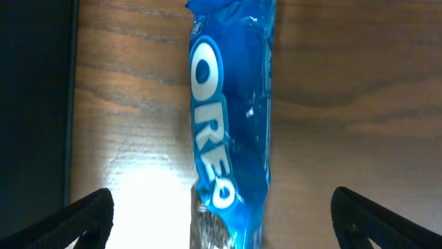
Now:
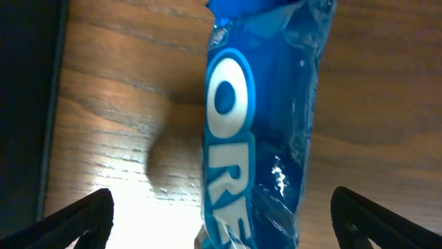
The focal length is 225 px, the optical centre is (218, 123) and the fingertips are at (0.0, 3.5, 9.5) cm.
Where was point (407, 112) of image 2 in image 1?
[353, 78]
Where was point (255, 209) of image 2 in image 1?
[232, 153]
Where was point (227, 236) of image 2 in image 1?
[213, 174]
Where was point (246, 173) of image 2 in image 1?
[221, 125]
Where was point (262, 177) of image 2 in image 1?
[234, 127]
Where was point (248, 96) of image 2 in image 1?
[219, 68]
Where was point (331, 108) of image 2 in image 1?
[293, 79]
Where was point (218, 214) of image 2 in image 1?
[204, 157]
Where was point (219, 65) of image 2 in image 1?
[197, 49]
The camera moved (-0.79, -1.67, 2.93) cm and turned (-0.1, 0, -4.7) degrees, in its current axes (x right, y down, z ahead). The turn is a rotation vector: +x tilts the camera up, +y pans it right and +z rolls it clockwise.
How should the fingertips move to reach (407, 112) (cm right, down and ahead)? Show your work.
In image 1: (353, 78)
Lens distortion: small
With the camera's turn undone = (353, 78) rotated by (0.1, 0, 4.7) degrees = (356, 89)
Disparity in x = 356 − 407 = -51 px
Pixels from centre = 356 − 218 = 138 px
Depth = (focal length × move right − pixels from centre × move ahead) ÷ disparity = (225 × (-0.79) − 138 × 2.93) ÷ (-51) = (-177.75 − 404.34) ÷ (-51) = -582.09 ÷ (-51) = 11.4 cm
Right of the camera = (x − centre x) × depth ÷ focal length = (407 − 218) × 11.4 ÷ 225 = 9.6 cm
Down from the camera = (y − centre y) × depth ÷ focal length = (112 − 123) × 11.4 ÷ 225 = -0.6 cm
From the fingertips = (right, down, depth) − fingertips = (9.6, -0.6, 11.4) − (0.0, 3.5, 9.5) = (9.6, -4.1, 1.9) cm
Between the fingers? no
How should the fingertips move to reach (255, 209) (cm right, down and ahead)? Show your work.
In image 1: (232, 153)
Lens distortion: small
With the camera's turn undone = (232, 153) rotated by (0.1, 0, 4.7) degrees = (230, 154)
Disparity in y = 154 − 209 = -55 px
Pixels from centre = 154 − 123 = 31 px
Depth = (focal length × move down − pixels from centre × move ahead) ÷ disparity = (225 × (-1.67) − 31 × 2.93) ÷ (-55) = (-375.75 − 90.83) ÷ (-55) = -466.58 ÷ (-55) = 8.5 cm
Right of the camera = (x − centre x) × depth ÷ focal length = (255 − 218) × 8.5 ÷ 225 = 1.4 cm
Down from the camera = (y − centre y) × depth ÷ focal length = (209 − 123) × 8.5 ÷ 225 = 3.2 cm
From the fingertips = (right, down, depth) − fingertips = (1.4, 3.2, 8.5) − (0.0, 3.5, 9.5) = (1.4, -0.3, -1.0) cm
Between the fingers? yes
